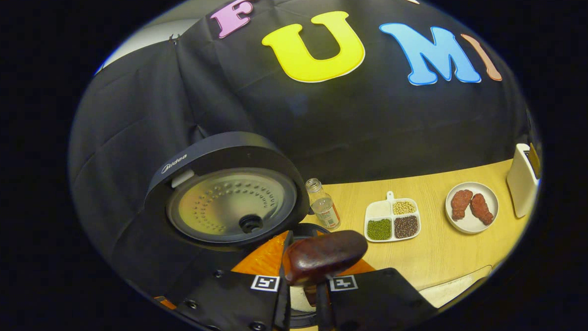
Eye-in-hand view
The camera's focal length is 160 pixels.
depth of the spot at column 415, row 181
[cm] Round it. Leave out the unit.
43
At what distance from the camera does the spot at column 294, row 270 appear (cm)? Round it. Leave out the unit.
6
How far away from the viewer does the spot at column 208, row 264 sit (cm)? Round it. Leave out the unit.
64
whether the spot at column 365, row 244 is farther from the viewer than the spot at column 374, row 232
Nope
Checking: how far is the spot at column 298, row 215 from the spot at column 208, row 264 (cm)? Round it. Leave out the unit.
84
